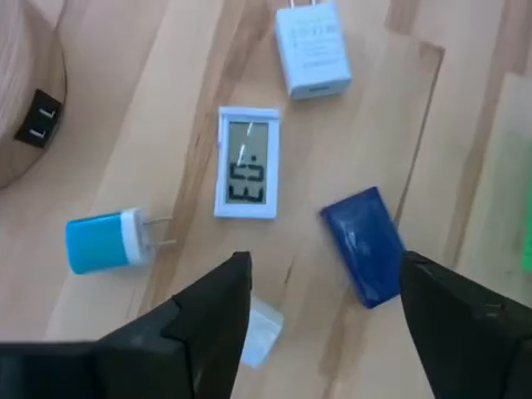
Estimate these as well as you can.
Operator: Which thirds line would the small dark tag @ x=37, y=131 have to cross the centre of the frame to reach: left or right?
Robot: Right
Operator: Would the small dark tag @ x=37, y=131 mostly fit inside a crop of the image's left half?
Robot: Yes
